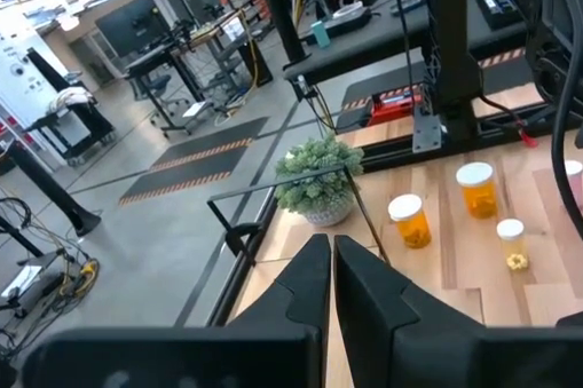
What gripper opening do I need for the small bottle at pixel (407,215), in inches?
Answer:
1.5
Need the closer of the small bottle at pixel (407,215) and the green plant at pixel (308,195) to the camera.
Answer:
small bottle
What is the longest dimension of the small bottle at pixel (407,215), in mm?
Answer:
74
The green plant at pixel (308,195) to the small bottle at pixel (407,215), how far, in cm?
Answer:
15.2
